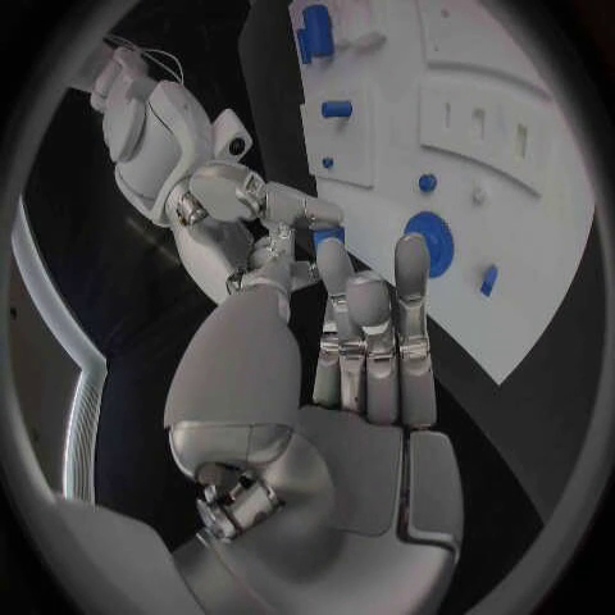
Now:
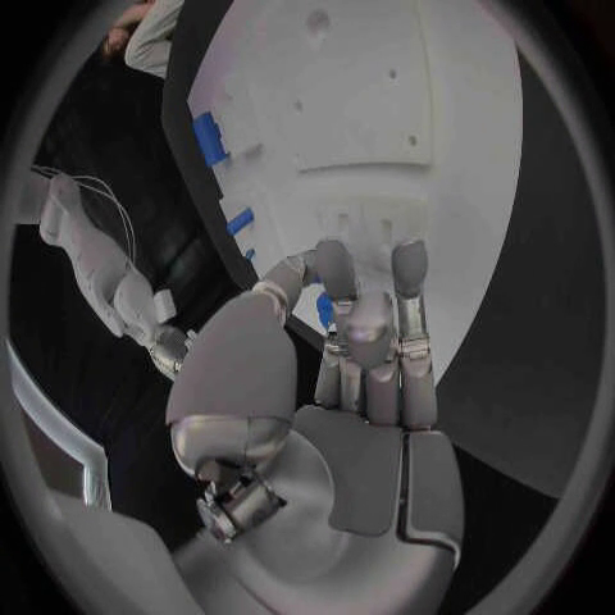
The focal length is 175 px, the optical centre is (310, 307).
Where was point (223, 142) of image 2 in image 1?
[334, 33]
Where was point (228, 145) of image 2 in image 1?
[341, 35]
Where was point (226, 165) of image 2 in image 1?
[322, 66]
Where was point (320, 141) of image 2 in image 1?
[460, 42]
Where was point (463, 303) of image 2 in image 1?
out of view
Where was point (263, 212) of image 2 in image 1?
[365, 106]
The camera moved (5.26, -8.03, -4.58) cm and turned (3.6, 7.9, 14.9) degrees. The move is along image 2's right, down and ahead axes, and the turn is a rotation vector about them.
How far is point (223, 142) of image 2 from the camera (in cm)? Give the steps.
In image 1: (334, 33)
Lens distortion: too large to triangulate
Depth ~ 16.2 cm
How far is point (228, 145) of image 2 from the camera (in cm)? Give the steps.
In image 1: (341, 35)
Lens distortion: too large to triangulate
Depth ~ 15.8 cm
